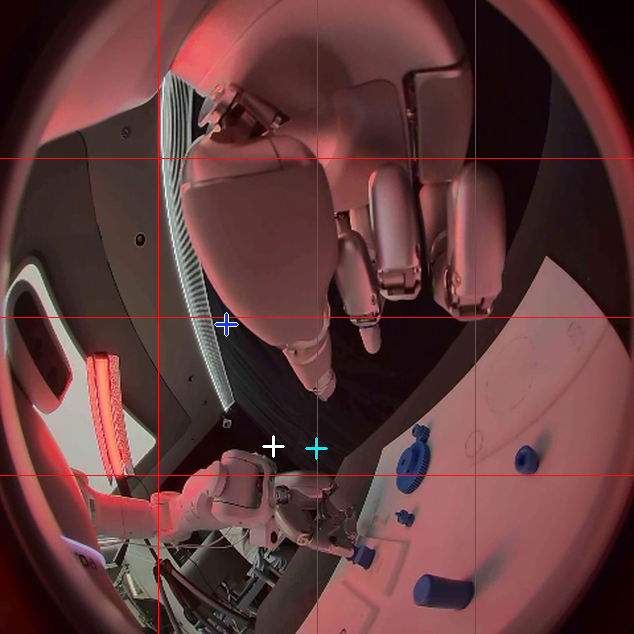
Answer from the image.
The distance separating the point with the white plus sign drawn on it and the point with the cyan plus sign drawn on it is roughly 117 centimetres.
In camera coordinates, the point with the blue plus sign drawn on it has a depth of 161 centimetres.
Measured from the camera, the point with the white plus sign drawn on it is 235 centimetres away.
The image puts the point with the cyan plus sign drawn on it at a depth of 156 centimetres.
